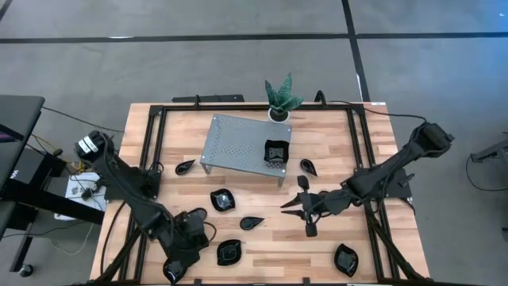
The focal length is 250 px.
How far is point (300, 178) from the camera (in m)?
0.81
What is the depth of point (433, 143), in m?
0.69
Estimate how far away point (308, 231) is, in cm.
74.7
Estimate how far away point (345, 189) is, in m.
0.73
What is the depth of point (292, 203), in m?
0.81
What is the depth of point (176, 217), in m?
0.86
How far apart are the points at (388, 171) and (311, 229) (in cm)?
27.4
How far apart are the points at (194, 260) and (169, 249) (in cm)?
12.2
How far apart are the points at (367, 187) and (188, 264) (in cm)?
56.9
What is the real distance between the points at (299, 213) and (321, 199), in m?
0.08
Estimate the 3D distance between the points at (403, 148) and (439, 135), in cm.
10.2
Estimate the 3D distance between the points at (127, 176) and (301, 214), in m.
0.59
